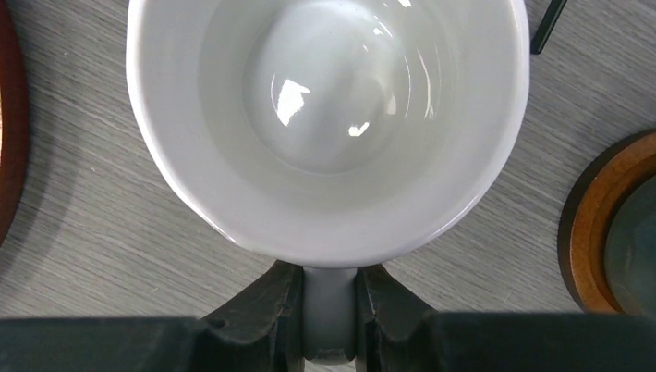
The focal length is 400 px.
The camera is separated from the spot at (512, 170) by 19.2cm.
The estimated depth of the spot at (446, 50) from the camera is 10.8cm.
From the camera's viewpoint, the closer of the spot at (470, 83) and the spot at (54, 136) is the spot at (470, 83).
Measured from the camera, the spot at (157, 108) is 9.0cm away.
